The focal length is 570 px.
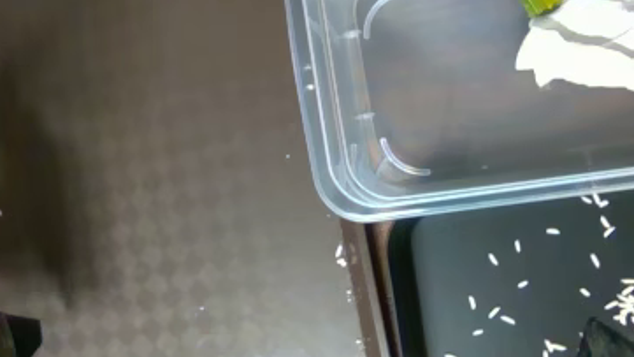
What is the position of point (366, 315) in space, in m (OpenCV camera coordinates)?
(0.026, 0.074, 0.315)

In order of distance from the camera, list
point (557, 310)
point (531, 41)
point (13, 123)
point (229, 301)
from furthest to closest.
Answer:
point (13, 123) → point (229, 301) → point (557, 310) → point (531, 41)

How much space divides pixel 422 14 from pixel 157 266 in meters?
0.211

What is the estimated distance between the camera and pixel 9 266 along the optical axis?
365 millimetres

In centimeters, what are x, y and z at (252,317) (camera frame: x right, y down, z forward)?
(-3.8, 8.0, 33.1)

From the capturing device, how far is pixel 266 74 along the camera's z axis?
0.326 metres

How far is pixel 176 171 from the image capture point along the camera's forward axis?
33.9cm

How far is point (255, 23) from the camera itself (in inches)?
12.89

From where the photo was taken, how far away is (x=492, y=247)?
302mm

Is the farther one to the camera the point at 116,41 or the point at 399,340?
the point at 116,41

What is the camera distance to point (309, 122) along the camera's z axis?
22.0 centimetres

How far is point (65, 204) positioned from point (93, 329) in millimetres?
80

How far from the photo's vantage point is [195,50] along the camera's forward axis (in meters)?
0.335

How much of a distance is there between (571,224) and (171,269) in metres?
0.223

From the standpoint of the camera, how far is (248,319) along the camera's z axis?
0.331 meters

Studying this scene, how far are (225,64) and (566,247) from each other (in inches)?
8.25

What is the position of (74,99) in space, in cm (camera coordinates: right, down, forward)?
(-15.4, -5.0, 35.3)

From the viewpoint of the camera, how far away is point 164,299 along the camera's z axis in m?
0.342

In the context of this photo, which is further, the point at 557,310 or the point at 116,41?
the point at 116,41

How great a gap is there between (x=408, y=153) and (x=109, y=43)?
196mm

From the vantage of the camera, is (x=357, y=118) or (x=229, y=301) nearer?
(x=357, y=118)

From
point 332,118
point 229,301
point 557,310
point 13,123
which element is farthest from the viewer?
point 13,123

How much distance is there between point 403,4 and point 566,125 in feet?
0.342
